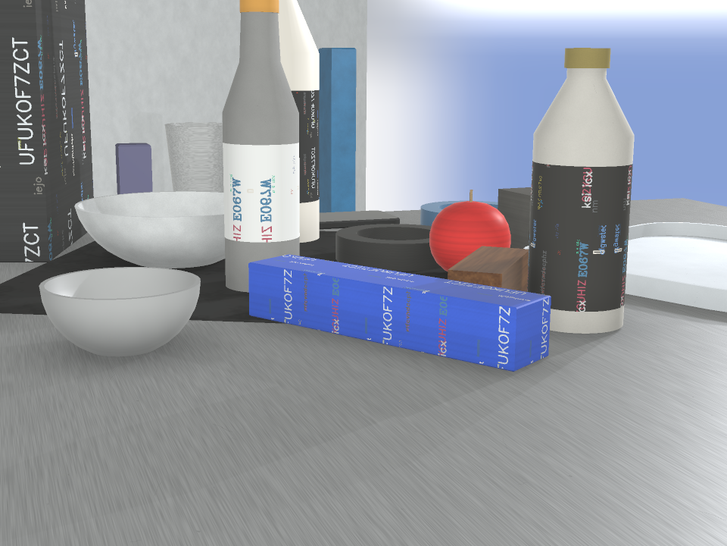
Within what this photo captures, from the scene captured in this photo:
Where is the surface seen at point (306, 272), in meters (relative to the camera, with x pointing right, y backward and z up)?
(-0.038, -0.690, 0.000)

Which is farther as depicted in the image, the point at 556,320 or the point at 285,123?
the point at 285,123

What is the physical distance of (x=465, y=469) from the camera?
461 millimetres

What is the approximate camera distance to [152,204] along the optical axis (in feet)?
3.266

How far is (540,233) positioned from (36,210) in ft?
1.544

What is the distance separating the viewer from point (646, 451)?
48.4 cm

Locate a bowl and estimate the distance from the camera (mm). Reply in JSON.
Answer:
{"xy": [158, 233], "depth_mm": 844}

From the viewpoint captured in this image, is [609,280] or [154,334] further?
[609,280]

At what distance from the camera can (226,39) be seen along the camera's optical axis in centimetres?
475.6

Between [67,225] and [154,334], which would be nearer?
[154,334]

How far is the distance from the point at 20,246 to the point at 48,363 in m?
0.337

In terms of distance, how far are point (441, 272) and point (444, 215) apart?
59 mm

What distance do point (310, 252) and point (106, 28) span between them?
3.362 meters

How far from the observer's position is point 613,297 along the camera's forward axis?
690mm

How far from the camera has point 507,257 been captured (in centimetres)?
71.7

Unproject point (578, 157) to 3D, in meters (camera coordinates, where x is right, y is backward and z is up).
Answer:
(0.140, -0.666, 0.075)

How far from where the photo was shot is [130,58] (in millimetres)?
4195

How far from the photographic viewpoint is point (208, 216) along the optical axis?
84.7 cm
